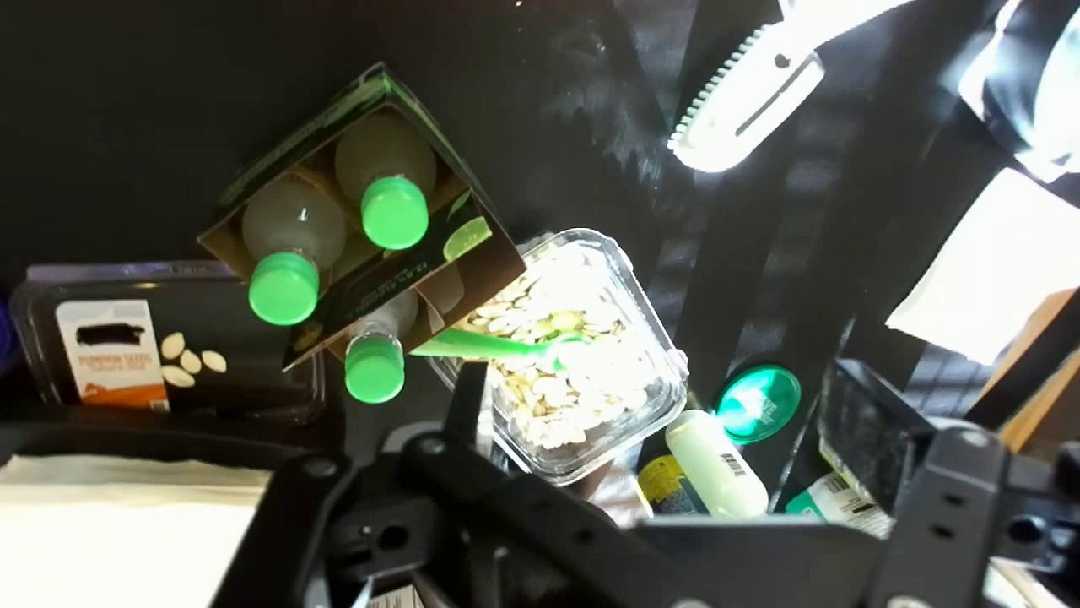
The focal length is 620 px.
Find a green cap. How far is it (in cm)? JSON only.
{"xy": [283, 292], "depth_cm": 24.6}
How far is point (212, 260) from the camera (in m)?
0.393
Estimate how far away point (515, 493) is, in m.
0.093
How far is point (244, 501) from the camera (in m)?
0.386
